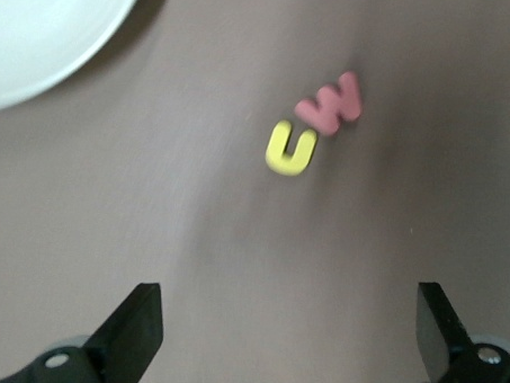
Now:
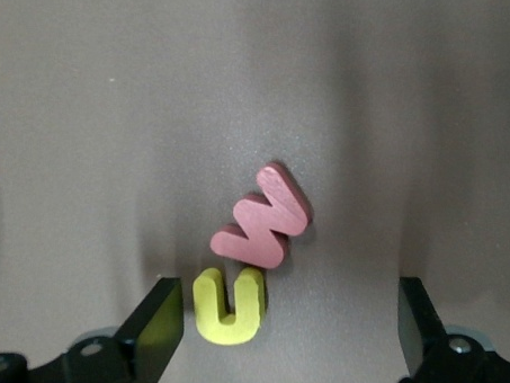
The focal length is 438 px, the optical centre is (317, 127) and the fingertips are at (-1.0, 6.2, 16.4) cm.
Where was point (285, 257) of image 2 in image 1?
[333, 133]
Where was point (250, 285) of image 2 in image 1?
[309, 140]
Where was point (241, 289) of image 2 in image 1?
[303, 141]
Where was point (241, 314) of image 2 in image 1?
[296, 157]
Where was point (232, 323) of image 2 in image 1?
[288, 161]
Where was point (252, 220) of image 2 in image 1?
[327, 101]
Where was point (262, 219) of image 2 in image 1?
[333, 102]
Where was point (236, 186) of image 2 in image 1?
[322, 78]
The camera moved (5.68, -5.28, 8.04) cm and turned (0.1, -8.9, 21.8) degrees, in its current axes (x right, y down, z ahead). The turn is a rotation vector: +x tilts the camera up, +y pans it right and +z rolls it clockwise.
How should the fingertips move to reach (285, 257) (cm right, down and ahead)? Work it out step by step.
Match in image 1: (333, 133)
Lens distortion: small
With the camera's turn undone = (333, 133) rotated by (-0.1, 8.9, -21.8) degrees = (402, 114)
Shift in y = 114 - 257 = -143 px
Pixels from centre = 114 - 127 = -13 px
Depth = (focal length * move down - pixels from centre * move ahead) / shift = (438 * (-5.28) - (-13) * 8.04) / (-143) = (-2312.64 - (-104.52)) / (-143) = -2208.12 / (-143) = 15.4 cm
Right of the camera = (x - centre x) * depth / focal length = (285 - 317) * 15.4 / 438 = -1.1 cm
Down from the camera = (y - centre y) * depth / focal length = (257 - 127) * 15.4 / 438 = 4.6 cm
From the fingertips = (right, down, depth) - fingertips = (-1.1, 4.6, 15.4) - (-1.0, 6.2, 16.4) = (-0.1, -1.6, -1.0) cm
If I closed now, would that point be between the fingertips? maybe
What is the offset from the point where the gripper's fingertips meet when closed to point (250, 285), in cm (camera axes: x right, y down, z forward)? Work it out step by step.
Match in image 1: (309, 140)
Lens distortion: small
With the camera's turn undone = (309, 140) rotated by (-0.1, 8.9, -21.8) degrees = (381, 130)
Shift in y = 130 - 285 = -155 px
Pixels from centre = 130 - 127 = 3 px
Depth = (focal length * move down - pixels from centre * move ahead) / shift = (438 * (-5.28) - 3 * 8.04) / (-155) = (-2312.64 - 24.12) / (-155) = -2336.76 / (-155) = 15.1 cm
Right of the camera = (x - centre x) * depth / focal length = (250 - 317) * 15.1 / 438 = -2.3 cm
Down from the camera = (y - centre y) * depth / focal length = (285 - 127) * 15.1 / 438 = 5.4 cm
From the fingertips = (right, down, depth) - fingertips = (-2.3, 5.4, 15.1) - (-1.0, 6.2, 16.4) = (-1.3, -0.8, -1.3) cm
If I closed now, would that point be between the fingertips? yes
